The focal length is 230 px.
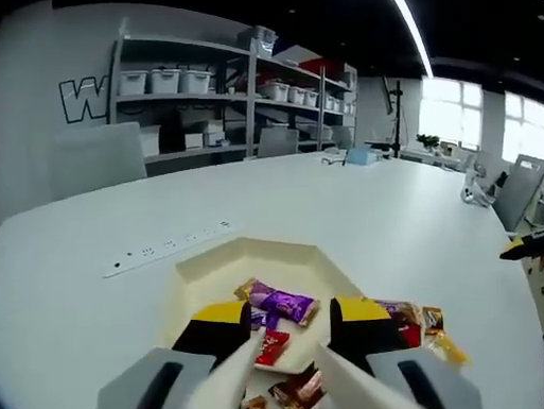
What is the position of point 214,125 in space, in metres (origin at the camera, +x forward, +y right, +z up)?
(2.344, -0.649, 0.870)

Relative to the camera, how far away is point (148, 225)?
41.8 cm

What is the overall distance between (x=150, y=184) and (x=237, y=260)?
0.602 meters

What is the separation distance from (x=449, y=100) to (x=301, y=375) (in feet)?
18.708

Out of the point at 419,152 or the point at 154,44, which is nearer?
the point at 154,44

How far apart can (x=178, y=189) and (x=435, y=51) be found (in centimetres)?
480.0

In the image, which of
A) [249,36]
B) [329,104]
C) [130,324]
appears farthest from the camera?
[329,104]

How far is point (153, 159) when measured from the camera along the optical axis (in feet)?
5.699

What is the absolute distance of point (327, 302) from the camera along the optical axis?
0.232 metres

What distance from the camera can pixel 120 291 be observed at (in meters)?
0.232

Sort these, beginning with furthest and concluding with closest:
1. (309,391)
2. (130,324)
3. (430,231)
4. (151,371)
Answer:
(430,231) → (130,324) → (309,391) → (151,371)

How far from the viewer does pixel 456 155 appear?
2.554 m

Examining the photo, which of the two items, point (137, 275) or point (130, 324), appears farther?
point (137, 275)

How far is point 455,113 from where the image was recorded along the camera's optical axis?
11.266 ft

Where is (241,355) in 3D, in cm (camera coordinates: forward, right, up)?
(6.6, -1.2, -5.3)

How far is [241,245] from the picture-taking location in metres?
0.314

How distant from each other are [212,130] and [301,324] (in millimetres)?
2426

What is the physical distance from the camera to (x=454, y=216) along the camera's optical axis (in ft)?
1.543

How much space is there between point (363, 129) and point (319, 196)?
495.6 cm

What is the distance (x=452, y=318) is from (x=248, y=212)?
434 mm

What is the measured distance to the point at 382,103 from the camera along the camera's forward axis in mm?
4359

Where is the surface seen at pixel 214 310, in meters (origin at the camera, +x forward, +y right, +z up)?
(0.093, -0.027, -0.049)
